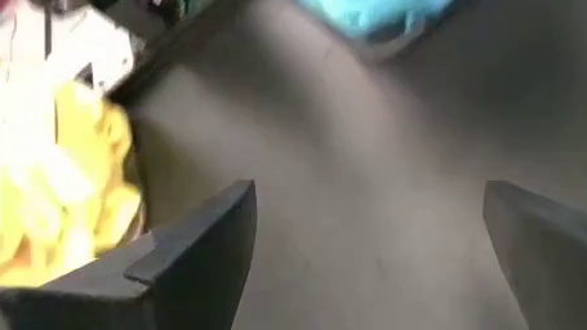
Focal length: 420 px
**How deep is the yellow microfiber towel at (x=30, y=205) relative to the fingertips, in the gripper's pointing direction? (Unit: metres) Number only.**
0.132

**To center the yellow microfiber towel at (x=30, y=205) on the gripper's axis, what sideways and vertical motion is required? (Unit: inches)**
left 8.0; down 3.0

